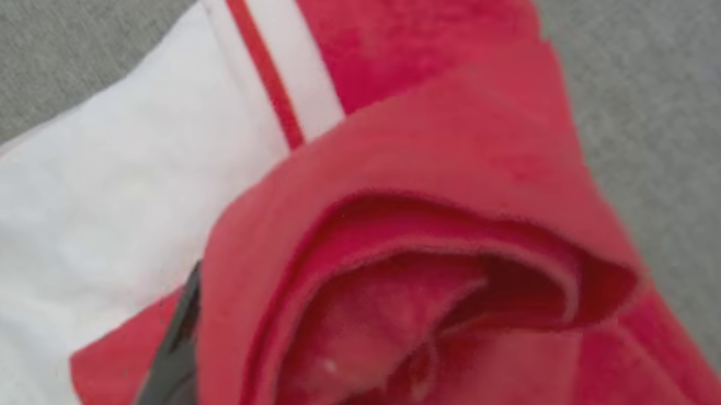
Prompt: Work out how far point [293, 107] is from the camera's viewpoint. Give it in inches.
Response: 4.1

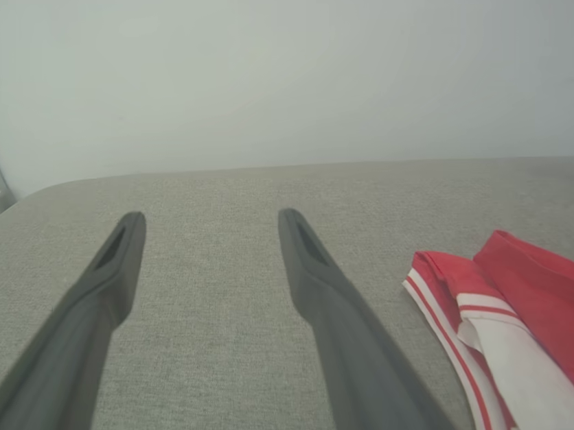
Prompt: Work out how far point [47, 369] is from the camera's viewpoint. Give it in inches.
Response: 2.2

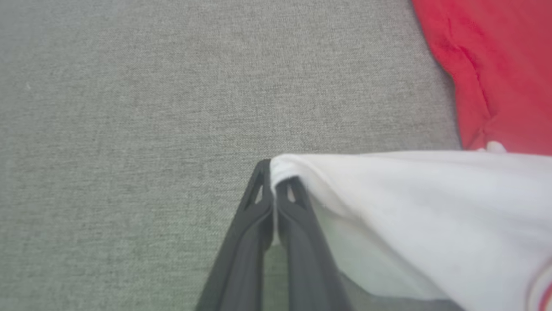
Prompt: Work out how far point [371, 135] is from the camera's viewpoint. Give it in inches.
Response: 5.2

